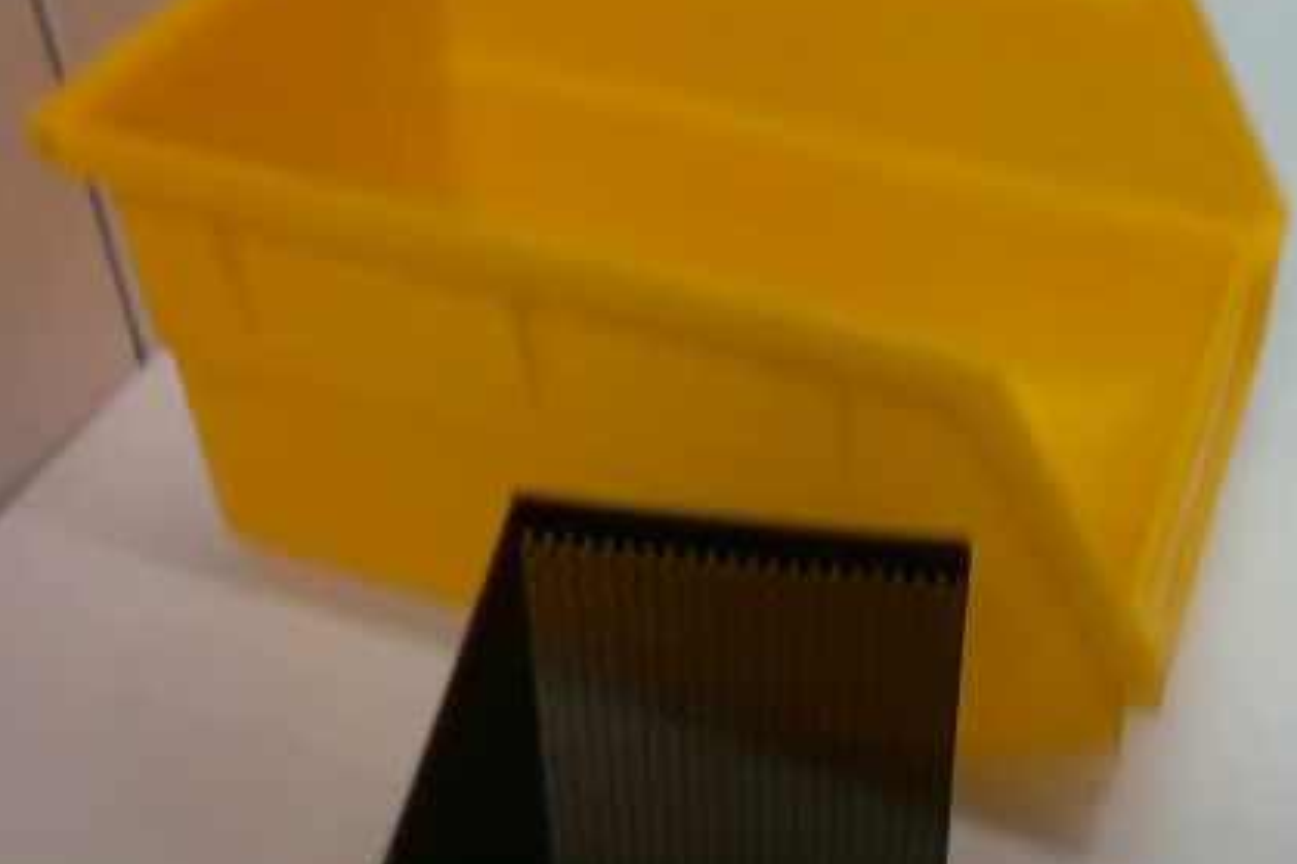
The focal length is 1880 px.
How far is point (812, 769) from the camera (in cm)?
32.3
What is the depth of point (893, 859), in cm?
33.6
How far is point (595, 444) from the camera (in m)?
0.360
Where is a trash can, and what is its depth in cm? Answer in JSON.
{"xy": [667, 227], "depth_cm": 48.8}
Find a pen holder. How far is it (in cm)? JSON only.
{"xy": [701, 760], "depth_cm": 32.4}
